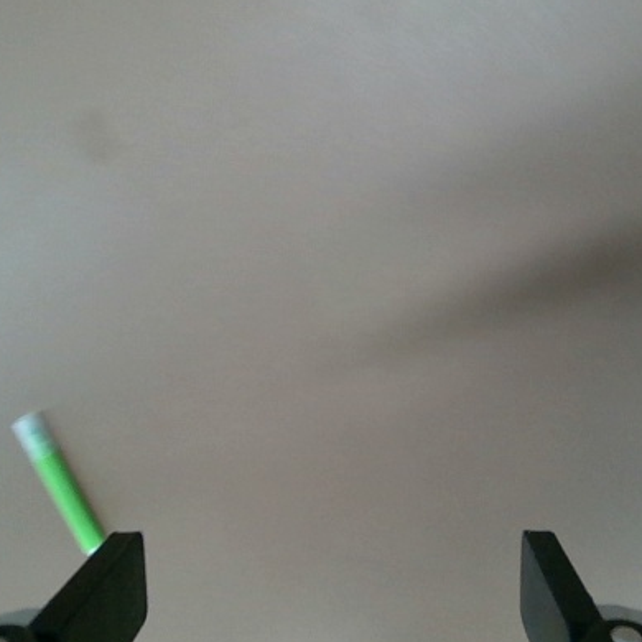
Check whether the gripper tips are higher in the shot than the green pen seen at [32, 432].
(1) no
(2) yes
(1) no
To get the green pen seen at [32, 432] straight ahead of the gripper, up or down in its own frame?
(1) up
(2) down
(2) down
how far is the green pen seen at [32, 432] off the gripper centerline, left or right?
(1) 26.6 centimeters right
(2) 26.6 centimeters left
(2) 26.6 centimeters left
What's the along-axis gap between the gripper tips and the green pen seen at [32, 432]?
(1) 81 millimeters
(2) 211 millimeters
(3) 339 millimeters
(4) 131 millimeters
(3) 339 millimeters
